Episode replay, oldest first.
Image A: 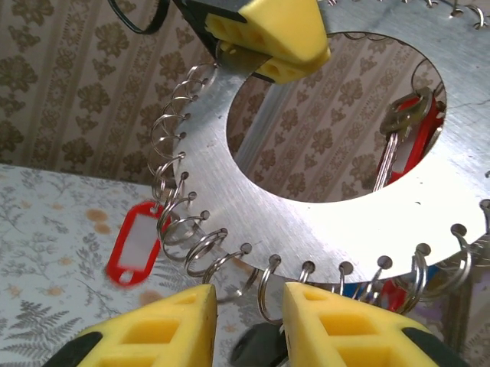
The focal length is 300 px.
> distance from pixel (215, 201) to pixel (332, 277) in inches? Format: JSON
{"result_in": 2.0}
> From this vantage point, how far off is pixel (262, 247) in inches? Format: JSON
{"result_in": 4.0}
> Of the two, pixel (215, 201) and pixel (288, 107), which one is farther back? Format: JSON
{"result": "pixel (288, 107)"}
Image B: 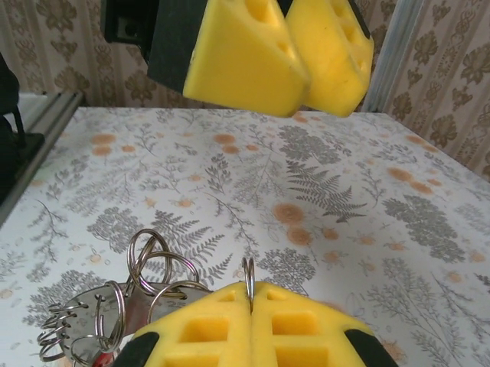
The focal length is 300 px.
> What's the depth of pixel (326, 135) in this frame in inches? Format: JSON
{"result_in": 23.5}
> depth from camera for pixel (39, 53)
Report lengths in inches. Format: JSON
{"result_in": 23.3}
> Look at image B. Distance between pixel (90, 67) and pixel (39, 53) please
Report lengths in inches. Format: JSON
{"result_in": 3.6}
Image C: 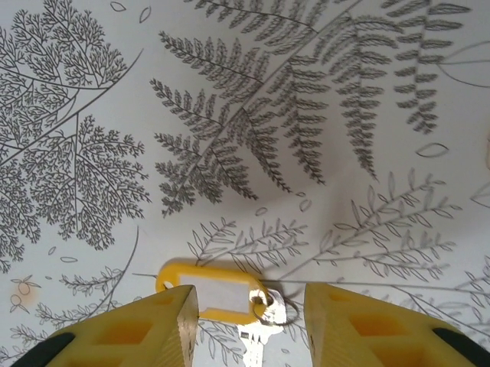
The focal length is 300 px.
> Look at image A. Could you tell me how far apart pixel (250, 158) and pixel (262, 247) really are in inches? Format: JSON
{"result_in": 34.2}
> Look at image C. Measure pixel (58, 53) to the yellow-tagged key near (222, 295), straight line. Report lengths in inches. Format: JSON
{"result_in": 4.8}
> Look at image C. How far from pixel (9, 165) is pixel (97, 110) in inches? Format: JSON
{"result_in": 2.2}
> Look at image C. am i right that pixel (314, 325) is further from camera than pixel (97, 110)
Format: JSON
{"result": false}
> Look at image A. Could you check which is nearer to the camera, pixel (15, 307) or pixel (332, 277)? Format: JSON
{"result": "pixel (332, 277)"}
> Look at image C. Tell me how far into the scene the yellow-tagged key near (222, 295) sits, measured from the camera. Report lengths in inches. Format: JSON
{"result_in": 4.9}
